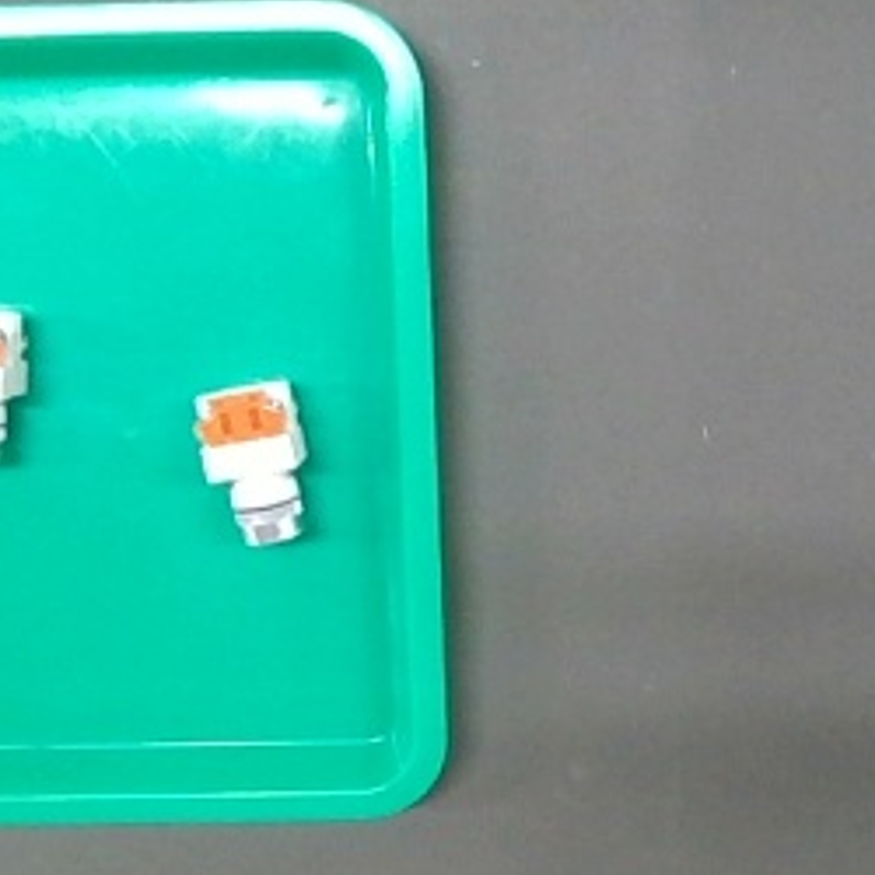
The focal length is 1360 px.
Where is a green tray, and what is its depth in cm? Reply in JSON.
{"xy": [54, 642], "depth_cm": 59.2}
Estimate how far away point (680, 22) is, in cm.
53.4
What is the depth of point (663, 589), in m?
0.586
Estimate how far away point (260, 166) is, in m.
0.546
